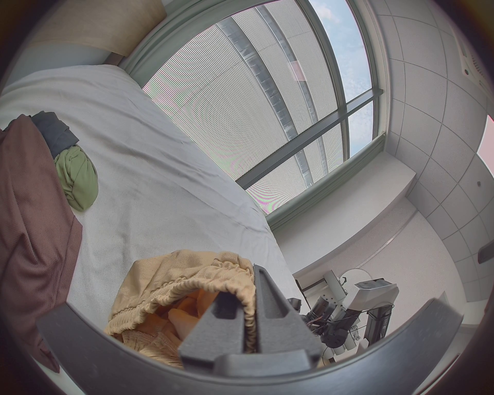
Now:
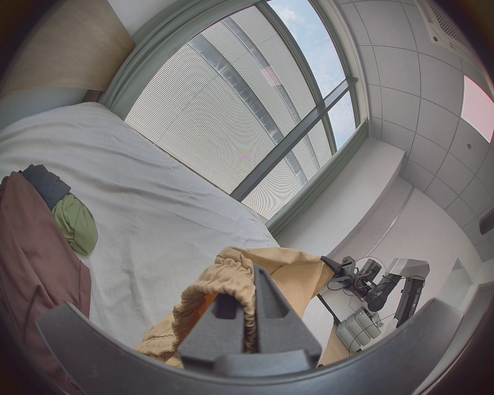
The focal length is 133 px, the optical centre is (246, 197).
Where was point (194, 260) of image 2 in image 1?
[193, 236]
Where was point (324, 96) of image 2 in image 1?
[347, 101]
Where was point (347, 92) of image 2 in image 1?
[371, 102]
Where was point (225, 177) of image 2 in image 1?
[231, 164]
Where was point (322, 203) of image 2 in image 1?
[324, 207]
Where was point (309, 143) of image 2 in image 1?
[321, 146]
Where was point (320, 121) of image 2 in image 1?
[338, 125]
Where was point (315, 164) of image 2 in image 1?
[324, 168]
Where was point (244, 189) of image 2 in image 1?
[248, 179]
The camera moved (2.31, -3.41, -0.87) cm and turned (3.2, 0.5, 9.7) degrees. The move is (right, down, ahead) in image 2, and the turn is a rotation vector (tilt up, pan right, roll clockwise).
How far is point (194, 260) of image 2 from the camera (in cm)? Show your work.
Same point in image 1: (193, 236)
Lens distortion: too large to triangulate
Depth ≈ 39.8 cm
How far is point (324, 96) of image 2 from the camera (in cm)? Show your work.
Same point in image 1: (347, 101)
Lens distortion: too large to triangulate
Depth ≈ 137.4 cm
